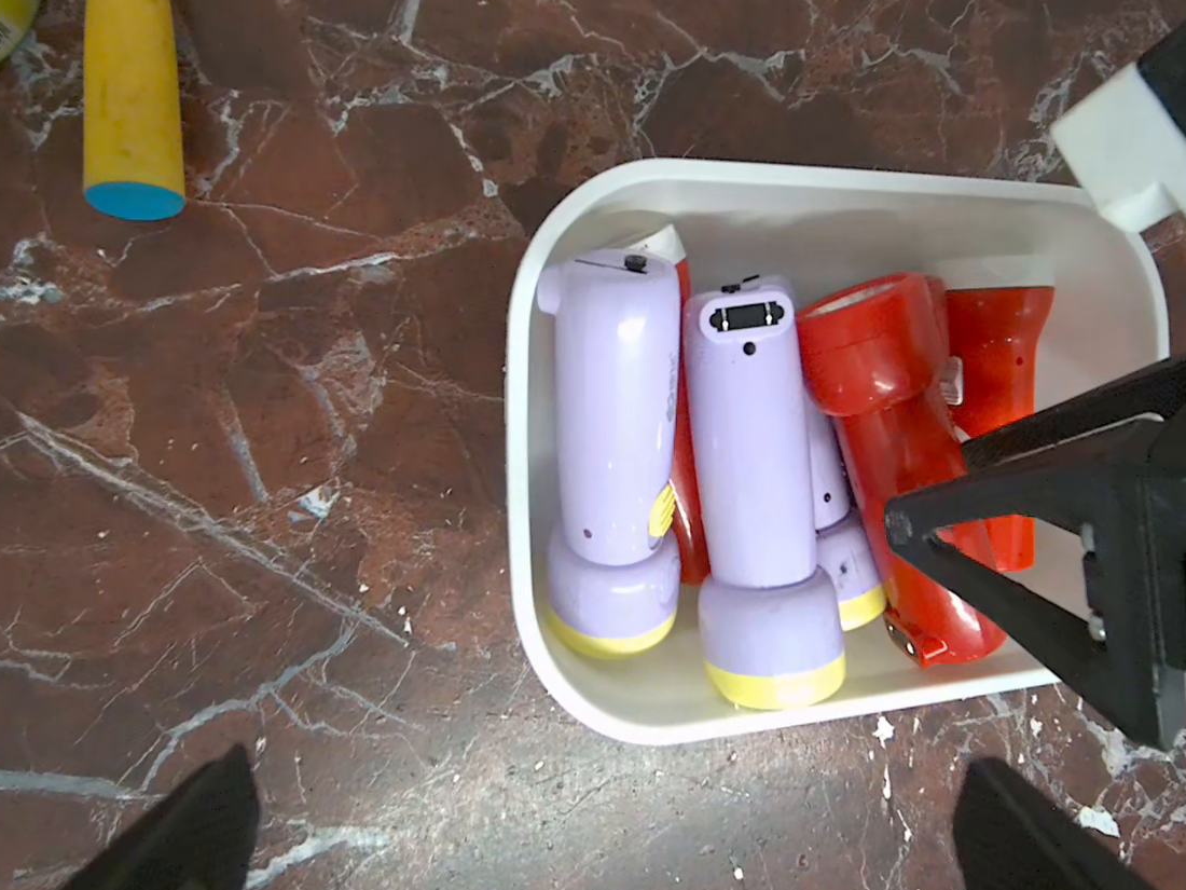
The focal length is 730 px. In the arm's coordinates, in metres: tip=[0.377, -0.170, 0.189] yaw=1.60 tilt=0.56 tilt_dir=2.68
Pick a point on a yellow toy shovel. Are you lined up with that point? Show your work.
Yellow toy shovel: at (126, 22)
Going straight down, the gripper lands at: (466, 544)
Offset right in the picture ≈ -0.100 m
Offset up in the picture ≈ 0.154 m
Picture right, in the arm's axes = (cos(yaw), sin(yaw)) = (cos(1.60), sin(1.60)) = (-0.029, 1.000)
Picture up, in the arm's axes = (-sin(yaw), cos(yaw)) = (-1.000, -0.029)
Move = offset right × picture right + offset up × picture up = -0.100 × (-0.029, 1.000) + 0.154 × (-1.000, -0.029) = (-0.151, -0.104) m
Goal = tip + move = (0.377, -0.170) + (-0.151, -0.104) = (0.226, -0.274) m
Length of the move = √((-0.151)² + (-0.104)²) = 0.183 m
Lined up (within 0.02 m)? 0.183 ≥ 0.02, so no
